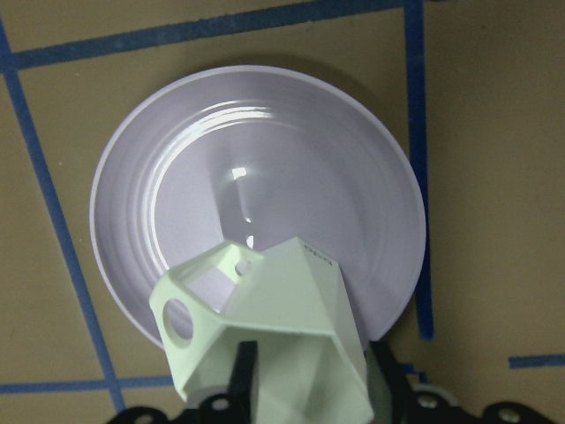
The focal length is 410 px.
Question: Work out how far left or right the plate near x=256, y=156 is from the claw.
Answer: Looks like 1.2 inches left.

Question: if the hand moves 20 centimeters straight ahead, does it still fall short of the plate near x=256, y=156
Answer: no

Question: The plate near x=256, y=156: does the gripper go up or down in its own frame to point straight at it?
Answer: Move up.

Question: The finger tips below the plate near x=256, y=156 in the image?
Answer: Yes.

